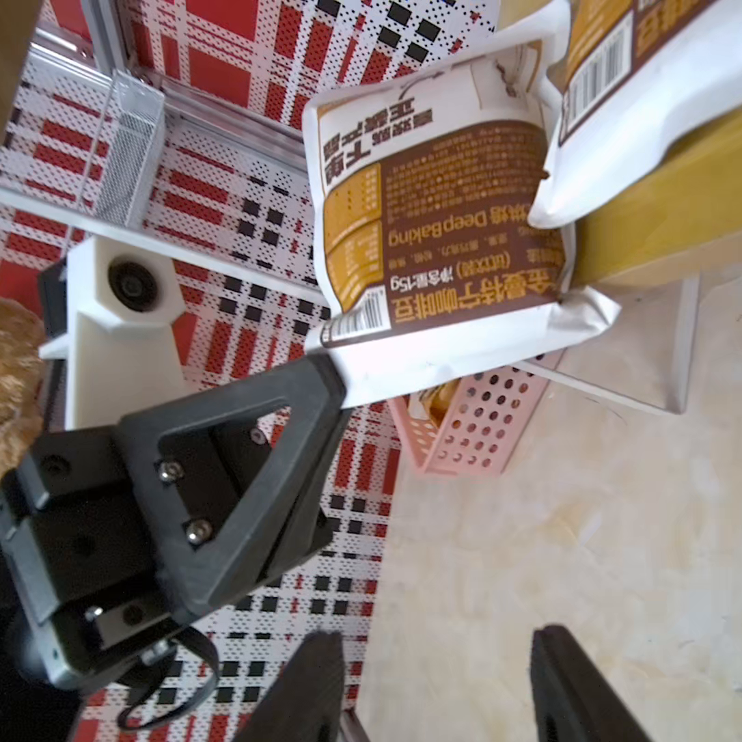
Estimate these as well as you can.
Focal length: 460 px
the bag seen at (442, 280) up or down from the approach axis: up
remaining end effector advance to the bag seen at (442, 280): 2.4 in
